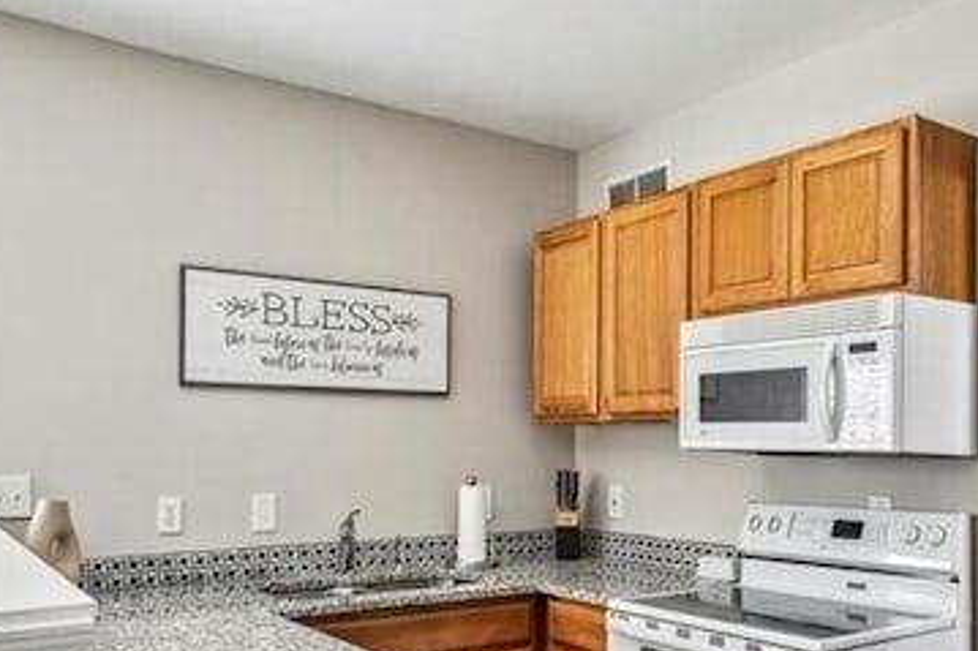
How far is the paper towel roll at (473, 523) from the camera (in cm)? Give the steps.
Edge pixels: (474, 476), (472, 569)
Actual size ~ 35.6 cm
Apparent size = sqrt((474 - 472)**2 + (569 - 476)**2) = 93 px
Focal length ~ 910 px
Depth = focal length * actual size / apparent size = 910 * 35.6 / 93 = 348.3 cm
